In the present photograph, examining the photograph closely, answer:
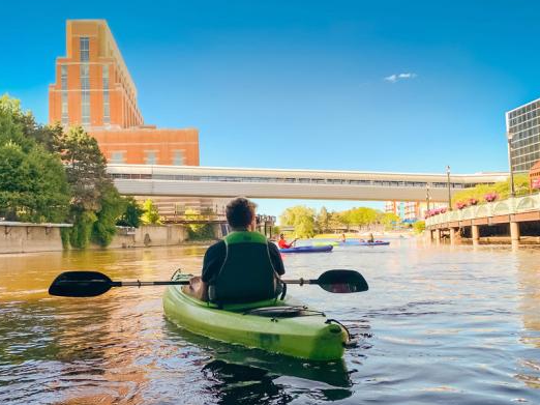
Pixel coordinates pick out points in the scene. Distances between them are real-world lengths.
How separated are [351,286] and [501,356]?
218 cm

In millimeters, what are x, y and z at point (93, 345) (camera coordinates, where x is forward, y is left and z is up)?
(6140, 2066, -1673)

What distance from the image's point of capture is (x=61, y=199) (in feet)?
137

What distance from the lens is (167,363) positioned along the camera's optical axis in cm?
523

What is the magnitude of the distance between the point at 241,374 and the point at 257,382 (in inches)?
11.8

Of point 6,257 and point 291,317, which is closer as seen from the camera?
point 291,317

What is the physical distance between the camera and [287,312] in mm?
5266

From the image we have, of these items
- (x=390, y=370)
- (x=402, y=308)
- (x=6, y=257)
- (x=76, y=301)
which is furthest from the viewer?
(x=6, y=257)

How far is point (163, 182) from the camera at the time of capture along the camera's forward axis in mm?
74081

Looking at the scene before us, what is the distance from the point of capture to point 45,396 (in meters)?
4.19

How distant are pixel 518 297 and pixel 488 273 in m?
4.73

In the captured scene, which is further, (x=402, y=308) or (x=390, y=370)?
(x=402, y=308)

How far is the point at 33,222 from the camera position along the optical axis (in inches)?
1586

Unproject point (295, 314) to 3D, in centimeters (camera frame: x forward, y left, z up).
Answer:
(525, -25, -110)

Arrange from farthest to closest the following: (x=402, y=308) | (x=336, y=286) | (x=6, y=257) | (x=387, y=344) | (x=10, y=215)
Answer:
(x=10, y=215) > (x=6, y=257) > (x=402, y=308) > (x=336, y=286) > (x=387, y=344)

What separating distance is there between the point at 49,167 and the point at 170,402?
41.1 meters

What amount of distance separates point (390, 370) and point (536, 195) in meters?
26.3

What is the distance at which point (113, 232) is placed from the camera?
53199 mm

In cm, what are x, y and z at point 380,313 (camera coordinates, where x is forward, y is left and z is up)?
(811, -165, -166)

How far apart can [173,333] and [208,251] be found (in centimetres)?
168

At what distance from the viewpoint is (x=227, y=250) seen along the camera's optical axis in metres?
5.55

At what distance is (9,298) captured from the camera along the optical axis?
10.9 m

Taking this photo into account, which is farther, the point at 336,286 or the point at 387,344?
the point at 336,286
